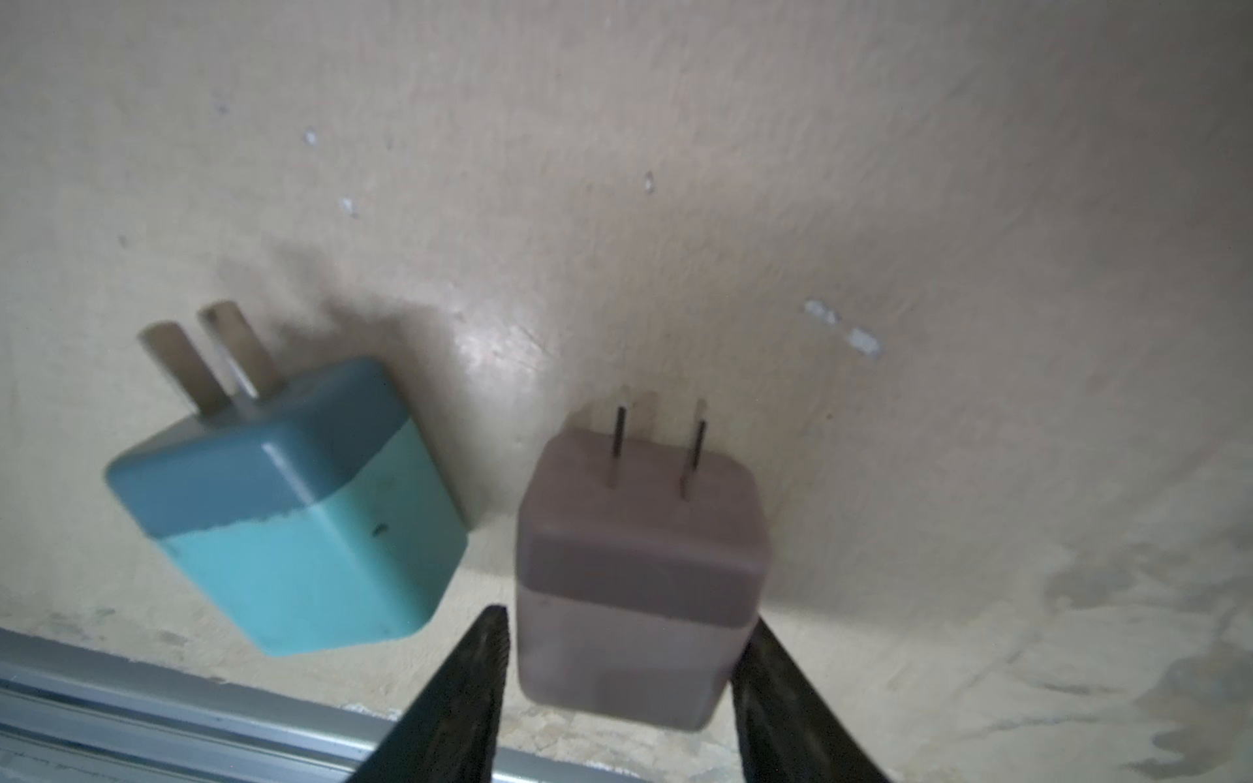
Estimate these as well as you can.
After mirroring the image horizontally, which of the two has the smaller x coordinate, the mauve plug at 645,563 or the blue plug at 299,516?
The mauve plug
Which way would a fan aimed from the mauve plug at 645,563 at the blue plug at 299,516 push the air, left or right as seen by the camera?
Left
